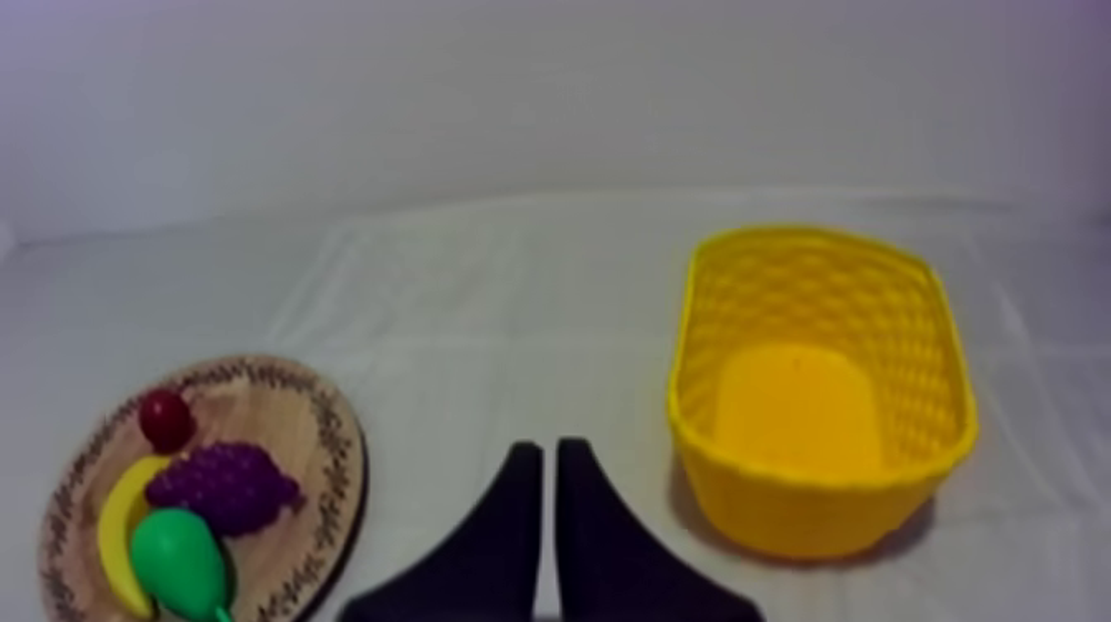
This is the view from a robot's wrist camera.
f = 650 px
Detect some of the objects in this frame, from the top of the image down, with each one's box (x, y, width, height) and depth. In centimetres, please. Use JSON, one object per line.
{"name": "yellow woven basket", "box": [668, 227, 309, 332], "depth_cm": 45.4}
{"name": "round wooden plate", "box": [38, 356, 327, 266], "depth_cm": 44.5}
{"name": "red toy fruit", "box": [139, 389, 56, 64], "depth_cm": 43.2}
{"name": "purple grape bunch", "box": [145, 442, 156, 96], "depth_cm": 36.4}
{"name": "yellow banana", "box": [98, 455, 72, 164], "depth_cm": 36.5}
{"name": "green toy vegetable", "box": [131, 510, 100, 112], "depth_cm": 31.8}

